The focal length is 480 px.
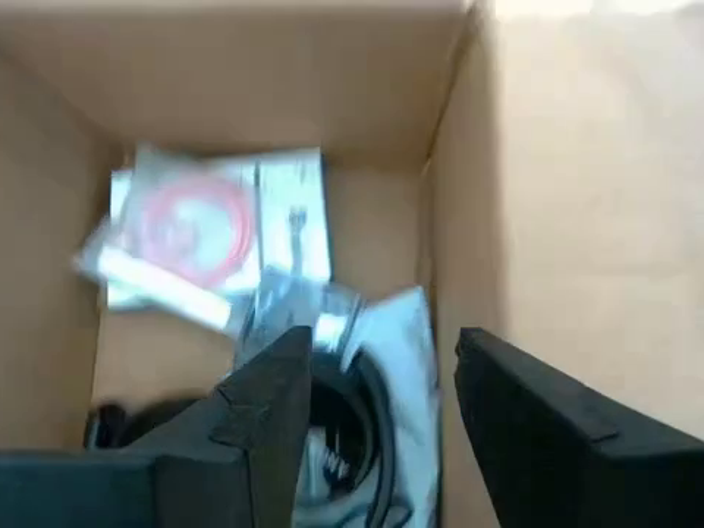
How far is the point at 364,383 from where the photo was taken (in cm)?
25.1

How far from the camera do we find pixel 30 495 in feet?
0.12

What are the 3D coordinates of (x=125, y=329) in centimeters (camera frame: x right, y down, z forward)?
(-14.3, 4.1, 29.7)

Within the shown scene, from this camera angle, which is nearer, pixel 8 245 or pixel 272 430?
pixel 272 430

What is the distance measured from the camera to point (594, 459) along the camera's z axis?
0.191 ft

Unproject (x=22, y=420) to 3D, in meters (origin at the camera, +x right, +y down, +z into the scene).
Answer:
(-0.168, 0.080, 0.237)

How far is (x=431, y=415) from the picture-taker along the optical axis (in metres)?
0.26

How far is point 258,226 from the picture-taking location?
0.29m

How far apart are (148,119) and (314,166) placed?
0.10 m

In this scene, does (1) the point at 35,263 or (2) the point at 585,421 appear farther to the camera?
(1) the point at 35,263

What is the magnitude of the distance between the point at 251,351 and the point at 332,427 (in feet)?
0.20

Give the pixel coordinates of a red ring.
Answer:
(210, 233)

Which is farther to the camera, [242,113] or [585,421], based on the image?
[242,113]

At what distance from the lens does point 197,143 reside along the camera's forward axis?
29.5cm

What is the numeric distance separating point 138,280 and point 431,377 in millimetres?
176

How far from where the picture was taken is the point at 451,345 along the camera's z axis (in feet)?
0.79

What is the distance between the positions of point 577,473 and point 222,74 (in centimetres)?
22.7

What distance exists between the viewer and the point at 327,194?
12.33 inches
